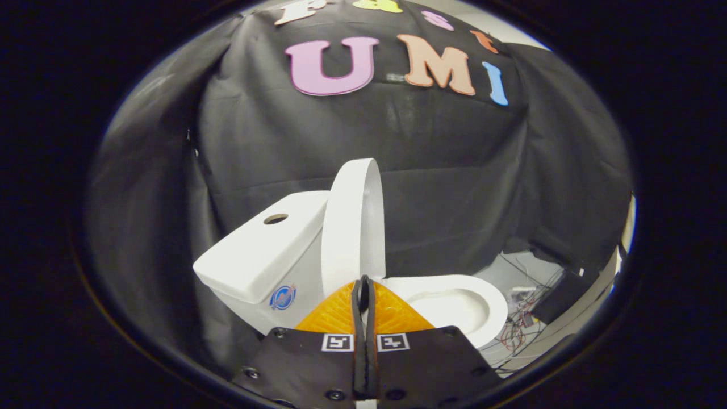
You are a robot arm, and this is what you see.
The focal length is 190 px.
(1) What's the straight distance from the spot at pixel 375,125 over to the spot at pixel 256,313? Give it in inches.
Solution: They're about 25.2 in apart.
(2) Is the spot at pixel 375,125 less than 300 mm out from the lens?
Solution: no
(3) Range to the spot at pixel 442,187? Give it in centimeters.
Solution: Approximately 71.5 cm.
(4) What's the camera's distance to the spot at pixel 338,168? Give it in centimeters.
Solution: Roughly 60.1 cm.
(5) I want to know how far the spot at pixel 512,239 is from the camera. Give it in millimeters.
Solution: 1034 mm or so.
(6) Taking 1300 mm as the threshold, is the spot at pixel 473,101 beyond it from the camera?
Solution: no
